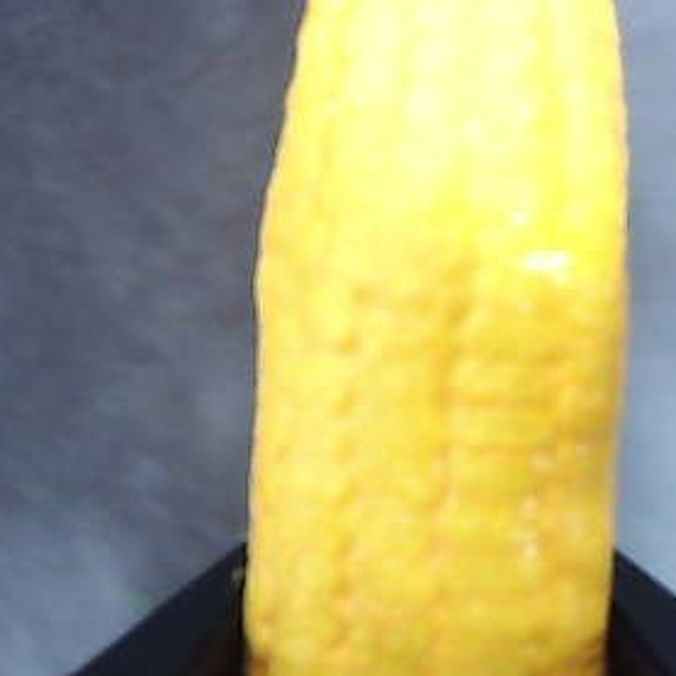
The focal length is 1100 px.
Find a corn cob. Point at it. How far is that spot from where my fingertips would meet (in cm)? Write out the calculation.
Where the fingertips would meet: at (418, 572), depth ≈ 13.3 cm
Corn cob: at (438, 375), depth ≈ 9.7 cm
Forward = object depth - fingertip depth = 9.7 - 13.3 = -3.6 cm
Right of the fingertips ≈ 0.2 cm
Down from the fingertips ≈ -2.5 cm
Total distance = √(forward² + right² + down²) = √((-3.6)² + 0.2² + (-2.5)²) = 4.4 cm
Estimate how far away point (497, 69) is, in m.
0.099
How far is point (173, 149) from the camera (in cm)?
14.4
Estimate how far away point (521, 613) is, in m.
0.097
